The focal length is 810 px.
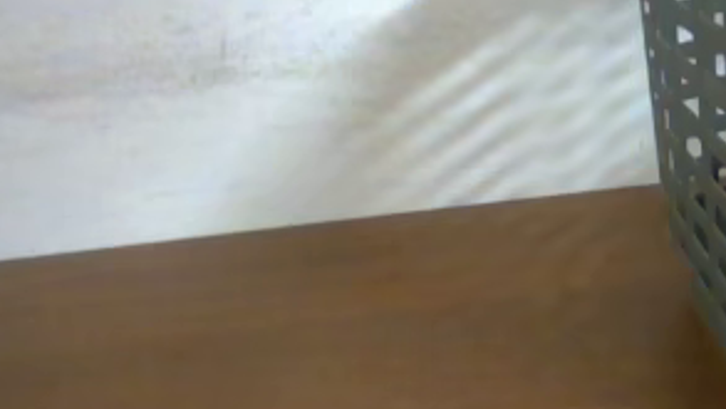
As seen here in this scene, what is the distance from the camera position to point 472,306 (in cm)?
49.0

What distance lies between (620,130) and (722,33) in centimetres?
32.3

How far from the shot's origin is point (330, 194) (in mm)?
641

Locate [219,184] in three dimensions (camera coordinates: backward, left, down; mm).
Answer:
(-646, 105, -13)

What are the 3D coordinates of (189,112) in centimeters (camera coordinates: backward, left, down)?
(-62.6, 12.1, -6.4)

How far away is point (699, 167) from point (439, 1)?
0.277 m

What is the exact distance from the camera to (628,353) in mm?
415

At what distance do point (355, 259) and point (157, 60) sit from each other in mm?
196

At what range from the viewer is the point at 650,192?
0.601m

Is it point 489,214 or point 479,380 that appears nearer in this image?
point 479,380

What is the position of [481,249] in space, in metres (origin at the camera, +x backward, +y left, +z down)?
(-0.560, -0.084, 0.031)

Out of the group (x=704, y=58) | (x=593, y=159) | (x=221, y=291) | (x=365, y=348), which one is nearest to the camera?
(x=704, y=58)

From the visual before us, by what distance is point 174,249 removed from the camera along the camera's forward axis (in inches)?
25.57

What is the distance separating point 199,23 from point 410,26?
144mm

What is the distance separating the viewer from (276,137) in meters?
0.627

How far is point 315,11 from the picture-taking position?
58.8cm

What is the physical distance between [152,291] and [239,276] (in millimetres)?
59

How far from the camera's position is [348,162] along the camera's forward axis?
0.630m

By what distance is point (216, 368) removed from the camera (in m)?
0.481

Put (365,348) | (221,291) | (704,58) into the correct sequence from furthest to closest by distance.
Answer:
1. (221,291)
2. (365,348)
3. (704,58)

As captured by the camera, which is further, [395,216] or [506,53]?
[395,216]

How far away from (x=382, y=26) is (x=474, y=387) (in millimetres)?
283

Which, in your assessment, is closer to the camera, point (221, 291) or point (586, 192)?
point (221, 291)
